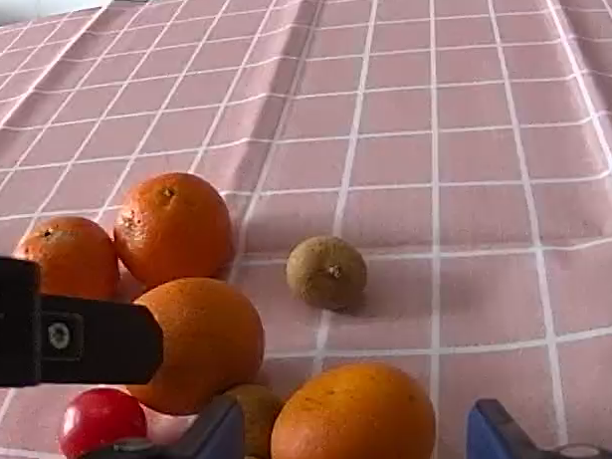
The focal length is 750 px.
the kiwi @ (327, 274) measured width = 2.8 cm
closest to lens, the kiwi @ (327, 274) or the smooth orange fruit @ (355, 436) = the smooth orange fruit
